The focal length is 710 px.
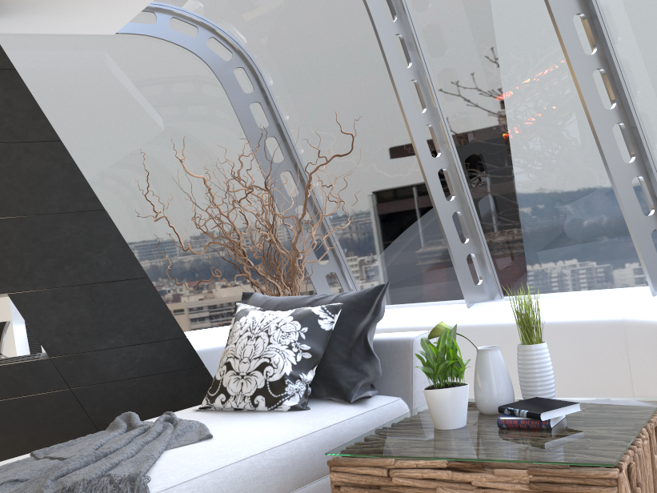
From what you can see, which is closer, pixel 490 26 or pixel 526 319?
pixel 526 319

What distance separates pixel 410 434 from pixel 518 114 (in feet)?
7.69

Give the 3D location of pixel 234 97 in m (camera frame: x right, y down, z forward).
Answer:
(-0.74, -1.18, 5.62)

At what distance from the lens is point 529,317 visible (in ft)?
8.84

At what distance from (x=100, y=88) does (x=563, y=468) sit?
4.43 metres

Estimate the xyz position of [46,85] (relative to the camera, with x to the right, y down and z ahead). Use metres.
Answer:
(-2.03, -1.16, 5.16)

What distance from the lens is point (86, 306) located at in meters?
4.25

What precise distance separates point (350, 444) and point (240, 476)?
40 cm

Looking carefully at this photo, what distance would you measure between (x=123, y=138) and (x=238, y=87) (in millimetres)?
979

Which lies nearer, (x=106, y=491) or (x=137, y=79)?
(x=106, y=491)

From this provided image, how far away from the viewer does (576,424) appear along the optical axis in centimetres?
238

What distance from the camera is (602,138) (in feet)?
11.8

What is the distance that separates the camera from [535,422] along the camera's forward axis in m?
2.38

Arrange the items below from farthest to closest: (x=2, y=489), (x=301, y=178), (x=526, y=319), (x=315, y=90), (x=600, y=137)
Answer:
(x=301, y=178)
(x=315, y=90)
(x=600, y=137)
(x=526, y=319)
(x=2, y=489)

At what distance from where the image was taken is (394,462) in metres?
2.28

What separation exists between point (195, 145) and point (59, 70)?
1.09 m

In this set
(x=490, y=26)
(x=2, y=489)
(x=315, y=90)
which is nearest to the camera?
(x=2, y=489)

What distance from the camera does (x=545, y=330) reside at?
3903mm

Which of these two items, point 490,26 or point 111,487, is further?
point 490,26

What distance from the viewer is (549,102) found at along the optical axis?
4.01 metres

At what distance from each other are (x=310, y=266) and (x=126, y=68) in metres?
2.07

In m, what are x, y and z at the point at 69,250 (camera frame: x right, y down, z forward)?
(-1.54, 0.03, 4.24)

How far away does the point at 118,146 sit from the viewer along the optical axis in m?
5.30
